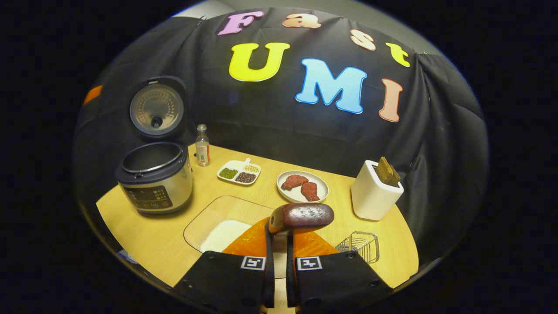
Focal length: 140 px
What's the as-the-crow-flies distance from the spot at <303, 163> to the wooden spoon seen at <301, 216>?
71.2 centimetres.

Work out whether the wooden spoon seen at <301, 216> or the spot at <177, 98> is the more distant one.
The spot at <177, 98>.

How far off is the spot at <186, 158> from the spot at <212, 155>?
35.9 centimetres.

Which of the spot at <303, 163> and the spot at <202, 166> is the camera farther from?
The spot at <303, 163>.

